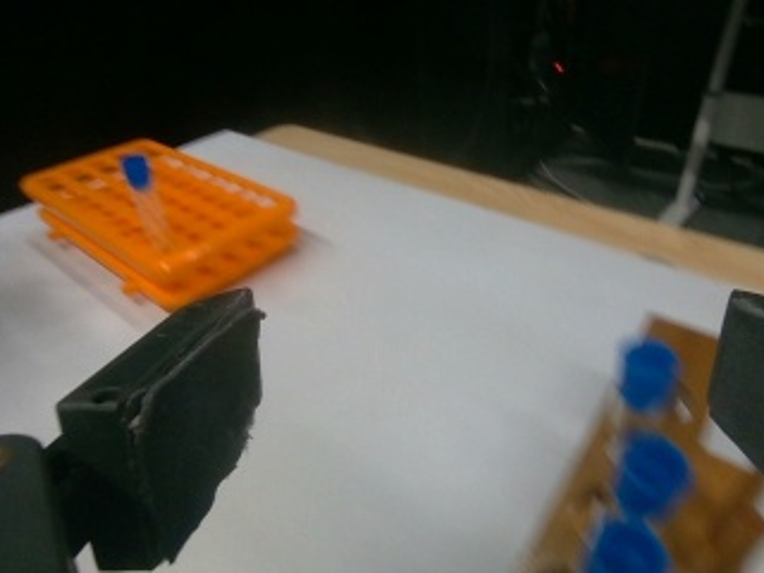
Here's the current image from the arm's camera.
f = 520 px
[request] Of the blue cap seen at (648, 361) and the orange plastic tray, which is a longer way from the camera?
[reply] From the camera's viewpoint, the farther of the blue cap seen at (648, 361) and the orange plastic tray is the orange plastic tray.
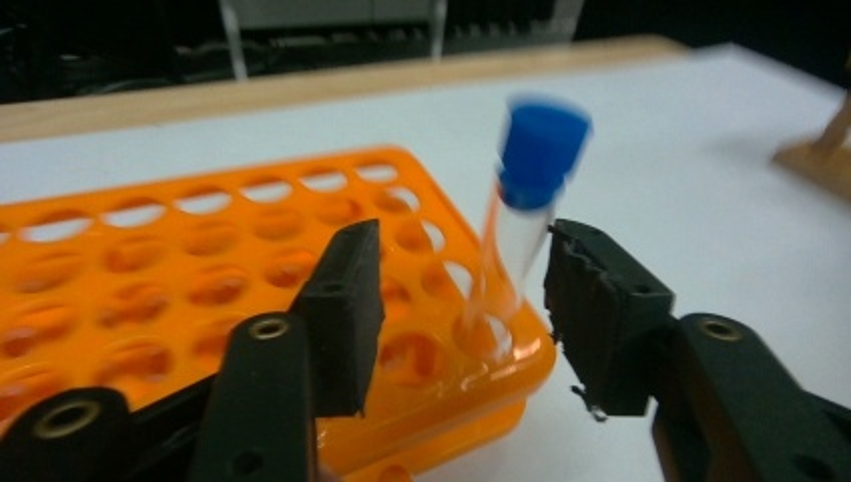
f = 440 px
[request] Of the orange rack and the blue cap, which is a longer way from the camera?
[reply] From the camera's viewpoint, the farther of the orange rack and the blue cap is the orange rack.
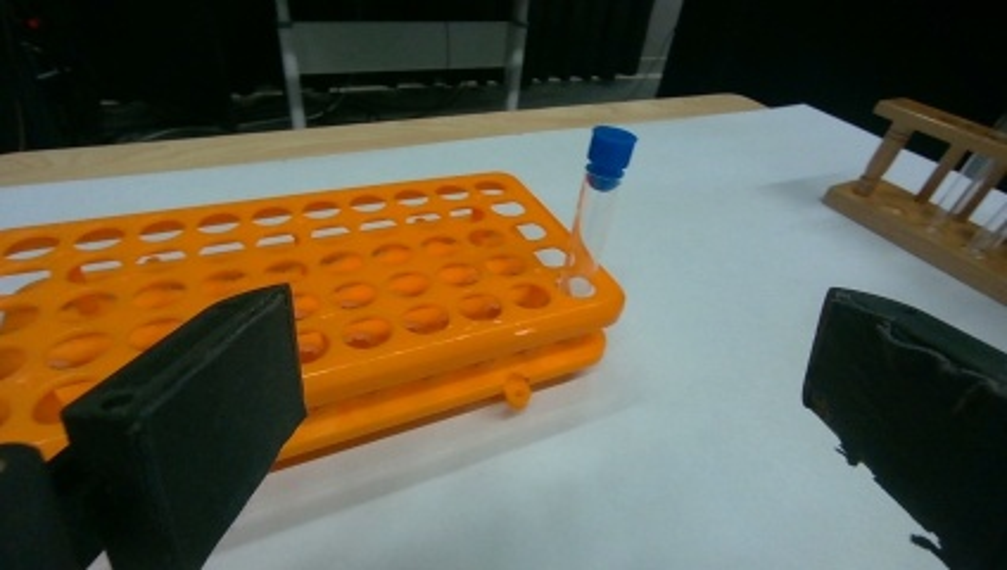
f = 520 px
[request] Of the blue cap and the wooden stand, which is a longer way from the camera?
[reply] From the camera's viewpoint, the farther of the blue cap and the wooden stand is the wooden stand.
